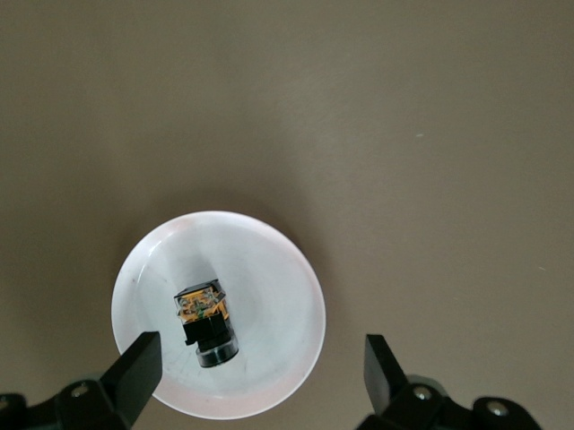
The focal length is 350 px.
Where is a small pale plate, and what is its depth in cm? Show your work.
Position in the image: (267, 279)
Edges: (154, 230), (285, 398)
Span in the image = √((285 − 154)² + (398 − 230)²) = 213 px
Actual span ≈ 18.6 cm
Depth = focal length × actual span ÷ span in the image = 350 × 18.6 ÷ 213 = 30.6 cm
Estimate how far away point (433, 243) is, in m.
0.303
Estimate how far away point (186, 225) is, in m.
0.302
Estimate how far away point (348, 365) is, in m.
0.317
